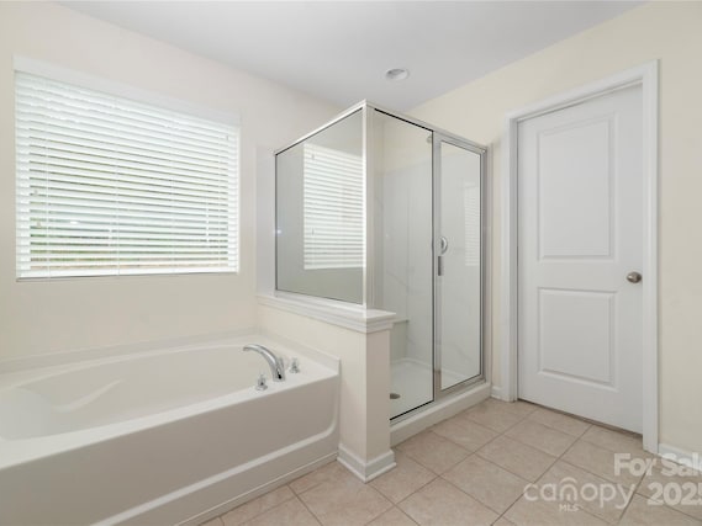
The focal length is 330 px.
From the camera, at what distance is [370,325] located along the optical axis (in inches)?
61.3

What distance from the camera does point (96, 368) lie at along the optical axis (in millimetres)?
1784

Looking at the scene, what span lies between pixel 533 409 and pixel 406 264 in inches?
51.8

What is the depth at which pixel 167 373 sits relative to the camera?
78.5 inches

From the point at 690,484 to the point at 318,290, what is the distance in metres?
2.01

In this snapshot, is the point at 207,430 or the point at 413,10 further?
the point at 413,10

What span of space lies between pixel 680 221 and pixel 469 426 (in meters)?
1.55

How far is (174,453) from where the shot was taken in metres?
1.24

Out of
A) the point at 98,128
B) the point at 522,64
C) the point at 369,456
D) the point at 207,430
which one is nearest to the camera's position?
the point at 207,430

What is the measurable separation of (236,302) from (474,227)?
1815 mm

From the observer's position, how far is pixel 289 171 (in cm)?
245

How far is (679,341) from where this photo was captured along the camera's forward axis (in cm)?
167

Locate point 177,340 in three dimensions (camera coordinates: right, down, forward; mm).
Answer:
(-1126, 503, 2137)

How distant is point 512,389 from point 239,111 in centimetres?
279

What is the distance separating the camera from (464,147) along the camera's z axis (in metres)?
2.35

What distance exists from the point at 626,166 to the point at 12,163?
10.7 feet

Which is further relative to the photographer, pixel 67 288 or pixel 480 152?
pixel 480 152

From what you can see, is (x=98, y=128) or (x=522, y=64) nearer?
(x=98, y=128)

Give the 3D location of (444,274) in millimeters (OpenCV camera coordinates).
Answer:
(636, 75, 2271)

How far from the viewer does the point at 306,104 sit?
8.95ft

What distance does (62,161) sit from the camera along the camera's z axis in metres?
1.78

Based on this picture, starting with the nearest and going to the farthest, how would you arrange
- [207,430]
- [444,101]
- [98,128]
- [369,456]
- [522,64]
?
[207,430] → [369,456] → [98,128] → [522,64] → [444,101]

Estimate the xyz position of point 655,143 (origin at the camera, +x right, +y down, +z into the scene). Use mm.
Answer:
(1548, -609, 1714)
